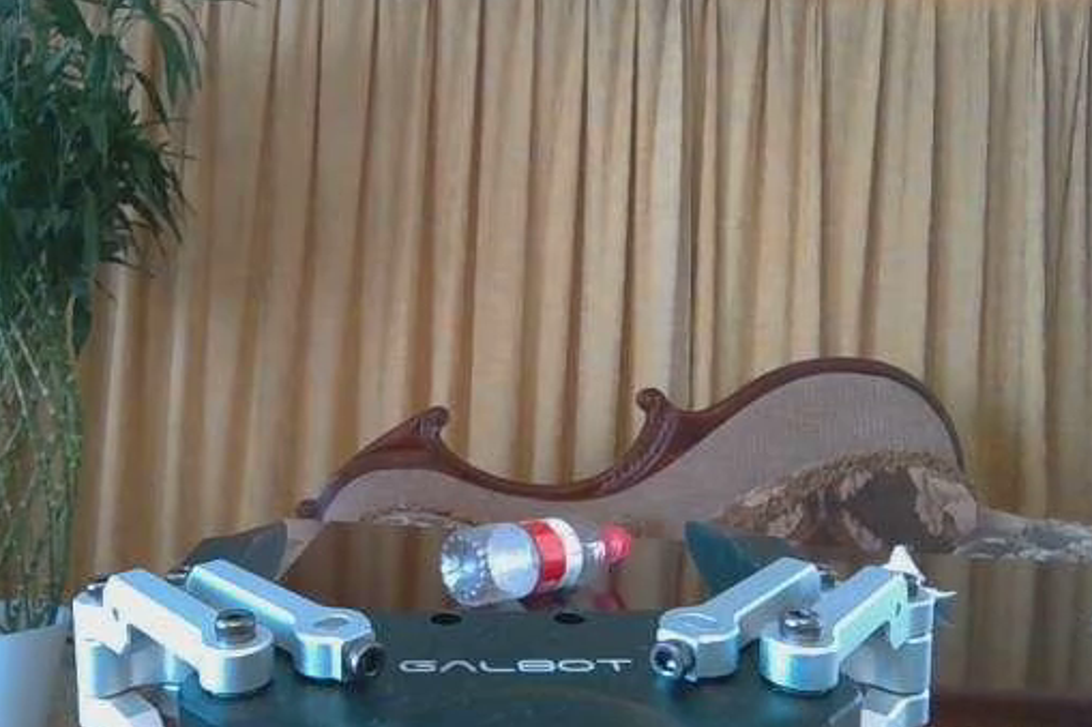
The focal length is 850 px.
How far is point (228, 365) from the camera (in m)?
2.679
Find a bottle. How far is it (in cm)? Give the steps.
Position in the image: (511, 558)
Edge pixels: (530, 522), (541, 592)
Apparent size = √((541 − 530)² + (592 − 522)²) = 71 px
Real size ≈ 5.9 cm
Distance = focal length × real size ÷ apparent size = 850 × 5.9 ÷ 71 = 70.6 cm
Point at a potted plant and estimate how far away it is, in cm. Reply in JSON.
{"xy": [28, 151], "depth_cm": 189.7}
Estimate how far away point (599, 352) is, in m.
2.646
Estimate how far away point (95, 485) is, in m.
2.603
